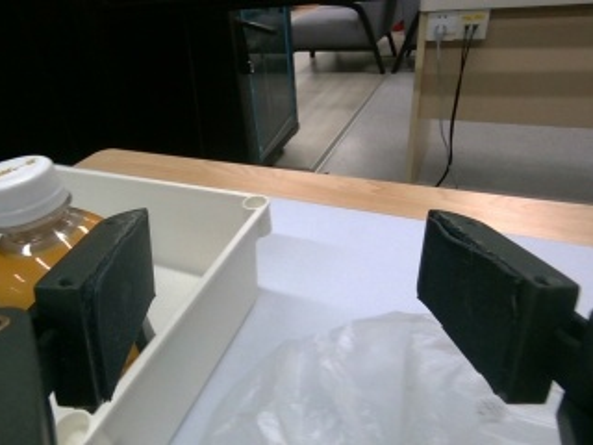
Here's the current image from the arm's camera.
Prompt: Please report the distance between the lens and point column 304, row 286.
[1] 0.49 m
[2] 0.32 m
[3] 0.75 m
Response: [2]

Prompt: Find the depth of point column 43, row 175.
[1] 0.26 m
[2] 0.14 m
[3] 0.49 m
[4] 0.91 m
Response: [2]

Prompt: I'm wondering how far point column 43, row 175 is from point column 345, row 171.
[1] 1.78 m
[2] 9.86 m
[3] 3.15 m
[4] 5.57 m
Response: [1]

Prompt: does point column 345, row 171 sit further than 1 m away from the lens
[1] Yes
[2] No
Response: [1]

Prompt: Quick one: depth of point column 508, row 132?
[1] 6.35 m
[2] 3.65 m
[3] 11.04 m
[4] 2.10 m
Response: [4]

